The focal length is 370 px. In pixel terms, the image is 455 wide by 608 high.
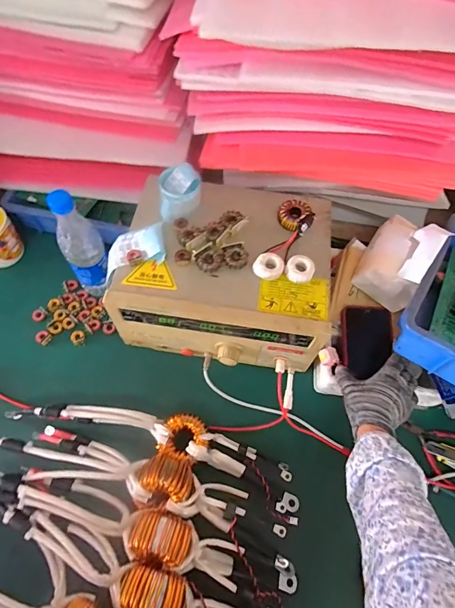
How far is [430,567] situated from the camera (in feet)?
1.008

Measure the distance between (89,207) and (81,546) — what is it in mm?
563

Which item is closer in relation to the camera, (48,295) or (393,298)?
(393,298)

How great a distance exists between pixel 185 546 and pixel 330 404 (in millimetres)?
308

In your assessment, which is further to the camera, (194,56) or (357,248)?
(357,248)

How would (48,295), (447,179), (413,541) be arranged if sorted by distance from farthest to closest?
1. (48,295)
2. (447,179)
3. (413,541)

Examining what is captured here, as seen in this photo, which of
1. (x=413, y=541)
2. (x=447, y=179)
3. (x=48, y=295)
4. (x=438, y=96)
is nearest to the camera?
(x=413, y=541)

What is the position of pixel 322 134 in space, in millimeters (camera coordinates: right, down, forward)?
(149, -267, 582)

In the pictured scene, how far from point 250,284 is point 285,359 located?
0.485ft

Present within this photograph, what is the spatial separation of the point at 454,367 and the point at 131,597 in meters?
0.478

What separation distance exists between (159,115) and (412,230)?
0.473 m

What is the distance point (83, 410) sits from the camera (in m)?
0.565

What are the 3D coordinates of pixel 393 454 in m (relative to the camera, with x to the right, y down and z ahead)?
(0.187, 0.170, 0.417)

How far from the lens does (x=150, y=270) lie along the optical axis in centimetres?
54.0

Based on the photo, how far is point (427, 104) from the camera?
0.462m

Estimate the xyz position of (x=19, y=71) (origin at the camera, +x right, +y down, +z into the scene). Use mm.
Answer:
(-348, -389, 618)

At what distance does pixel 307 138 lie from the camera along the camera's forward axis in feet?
1.923

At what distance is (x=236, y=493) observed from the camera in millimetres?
505

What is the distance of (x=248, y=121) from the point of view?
567 mm

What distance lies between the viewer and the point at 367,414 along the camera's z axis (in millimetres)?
474

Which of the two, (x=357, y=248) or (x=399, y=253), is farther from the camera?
(x=357, y=248)

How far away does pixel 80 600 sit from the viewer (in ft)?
1.407

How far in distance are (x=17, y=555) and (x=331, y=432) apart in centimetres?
54.6
